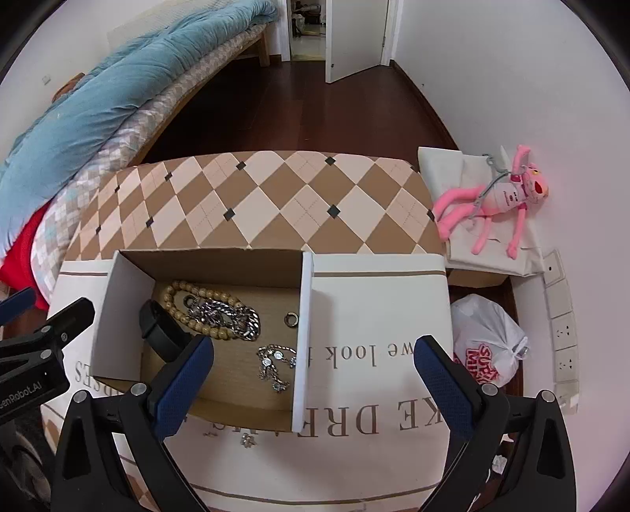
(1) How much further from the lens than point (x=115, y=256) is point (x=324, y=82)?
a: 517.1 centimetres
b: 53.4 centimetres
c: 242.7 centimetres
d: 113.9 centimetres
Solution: d
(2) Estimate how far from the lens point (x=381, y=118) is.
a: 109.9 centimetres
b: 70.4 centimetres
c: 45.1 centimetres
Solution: a
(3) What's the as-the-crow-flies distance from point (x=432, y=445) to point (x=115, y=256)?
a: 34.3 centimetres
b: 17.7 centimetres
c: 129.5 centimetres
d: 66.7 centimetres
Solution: a
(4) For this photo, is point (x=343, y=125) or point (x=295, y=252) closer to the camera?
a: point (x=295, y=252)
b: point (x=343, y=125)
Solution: a
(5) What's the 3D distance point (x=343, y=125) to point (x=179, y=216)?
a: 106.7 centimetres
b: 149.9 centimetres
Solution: a
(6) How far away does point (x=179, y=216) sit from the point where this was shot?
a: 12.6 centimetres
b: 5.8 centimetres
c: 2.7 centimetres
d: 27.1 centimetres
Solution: d
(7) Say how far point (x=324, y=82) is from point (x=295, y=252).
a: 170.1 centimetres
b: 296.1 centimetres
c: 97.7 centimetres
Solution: a
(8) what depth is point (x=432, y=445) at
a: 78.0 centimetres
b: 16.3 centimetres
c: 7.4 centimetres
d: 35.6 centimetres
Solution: b
